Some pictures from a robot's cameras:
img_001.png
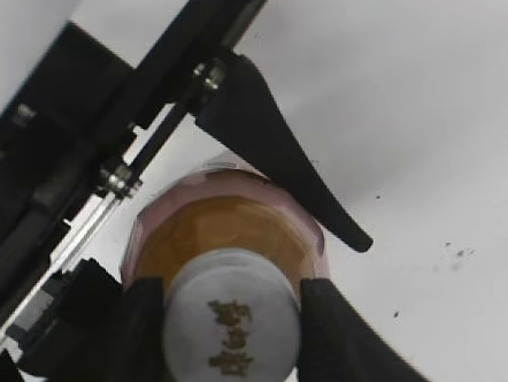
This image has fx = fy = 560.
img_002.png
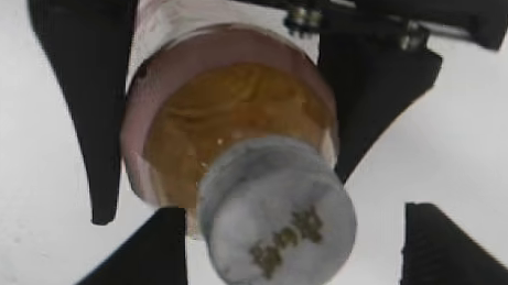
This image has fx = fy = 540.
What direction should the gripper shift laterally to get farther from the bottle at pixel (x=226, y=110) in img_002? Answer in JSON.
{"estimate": "right"}

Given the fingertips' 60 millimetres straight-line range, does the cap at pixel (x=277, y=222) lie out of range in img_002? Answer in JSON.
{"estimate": false}

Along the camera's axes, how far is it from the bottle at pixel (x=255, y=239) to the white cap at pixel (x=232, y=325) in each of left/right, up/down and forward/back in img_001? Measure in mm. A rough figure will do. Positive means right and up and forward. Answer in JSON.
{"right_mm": -5, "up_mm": -15, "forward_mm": -28}

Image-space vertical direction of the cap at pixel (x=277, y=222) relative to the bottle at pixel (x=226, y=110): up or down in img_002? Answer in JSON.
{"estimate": "down"}

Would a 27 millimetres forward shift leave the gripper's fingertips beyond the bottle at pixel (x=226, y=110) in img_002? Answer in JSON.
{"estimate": true}

